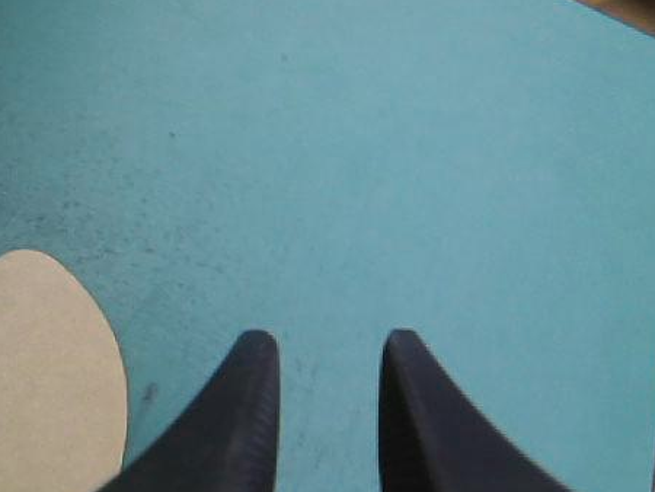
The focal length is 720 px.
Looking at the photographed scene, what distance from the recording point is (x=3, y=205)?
37.5 cm

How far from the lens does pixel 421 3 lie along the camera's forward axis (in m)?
0.49

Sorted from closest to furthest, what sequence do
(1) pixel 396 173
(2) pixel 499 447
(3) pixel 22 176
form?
(2) pixel 499 447
(3) pixel 22 176
(1) pixel 396 173

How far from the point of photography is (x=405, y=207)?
0.45m

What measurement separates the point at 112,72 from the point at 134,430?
0.648 feet

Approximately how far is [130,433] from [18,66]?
206 millimetres

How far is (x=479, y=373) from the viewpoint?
0.45 meters

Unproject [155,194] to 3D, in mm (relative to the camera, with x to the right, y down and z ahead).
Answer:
(-97, -29, 402)

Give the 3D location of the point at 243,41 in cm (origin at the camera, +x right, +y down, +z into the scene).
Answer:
(-5.2, -12.7, 43.7)

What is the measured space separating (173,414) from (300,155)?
165 millimetres

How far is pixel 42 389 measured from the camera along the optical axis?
0.37 meters

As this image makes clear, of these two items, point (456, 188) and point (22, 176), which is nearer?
point (22, 176)

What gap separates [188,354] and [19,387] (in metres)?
0.08

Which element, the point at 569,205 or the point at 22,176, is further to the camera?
the point at 569,205

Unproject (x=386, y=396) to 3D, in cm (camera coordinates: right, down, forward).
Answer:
(0.9, 2.2, 11.0)

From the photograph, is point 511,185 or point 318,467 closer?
point 318,467

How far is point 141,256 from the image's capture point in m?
0.39

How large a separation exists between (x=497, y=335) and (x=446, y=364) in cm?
4.1

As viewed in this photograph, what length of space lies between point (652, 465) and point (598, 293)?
0.365 feet

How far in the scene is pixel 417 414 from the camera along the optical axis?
0.303ft

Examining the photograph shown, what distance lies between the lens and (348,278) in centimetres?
43.1

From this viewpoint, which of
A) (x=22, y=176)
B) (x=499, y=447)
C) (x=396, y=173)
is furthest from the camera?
(x=396, y=173)

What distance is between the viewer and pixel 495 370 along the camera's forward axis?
451 millimetres
